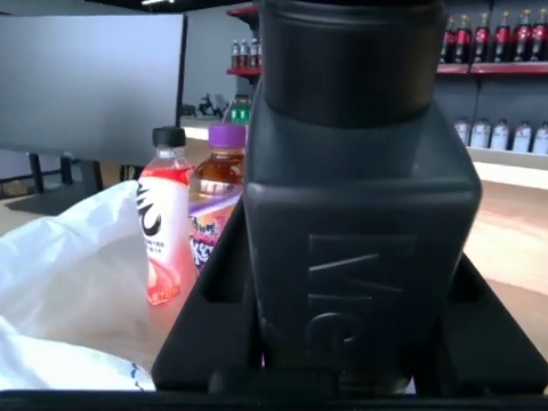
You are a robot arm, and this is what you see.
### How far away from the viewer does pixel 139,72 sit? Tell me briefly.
Pixel 139,72 lies at roughly 758 mm from the camera.

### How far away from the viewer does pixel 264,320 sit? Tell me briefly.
Pixel 264,320 lies at roughly 70 mm from the camera.

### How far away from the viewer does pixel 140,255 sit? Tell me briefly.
Pixel 140,255 lies at roughly 420 mm from the camera.

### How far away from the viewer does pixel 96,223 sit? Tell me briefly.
Pixel 96,223 lies at roughly 390 mm from the camera.

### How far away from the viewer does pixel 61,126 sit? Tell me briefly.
Pixel 61,126 lies at roughly 864 mm from the camera.

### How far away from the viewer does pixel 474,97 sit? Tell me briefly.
Pixel 474,97 lies at roughly 2005 mm from the camera.

